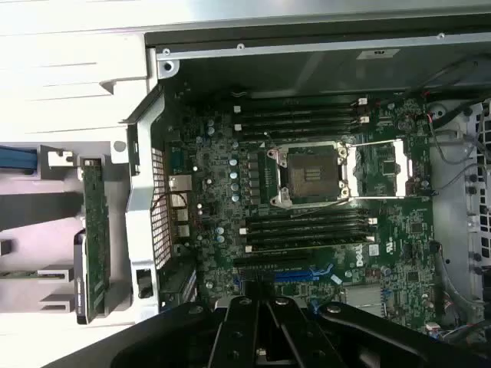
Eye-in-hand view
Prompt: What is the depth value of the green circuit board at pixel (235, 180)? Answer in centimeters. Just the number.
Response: 35.2

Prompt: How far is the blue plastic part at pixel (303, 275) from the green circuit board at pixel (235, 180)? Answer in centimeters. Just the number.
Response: 13.7

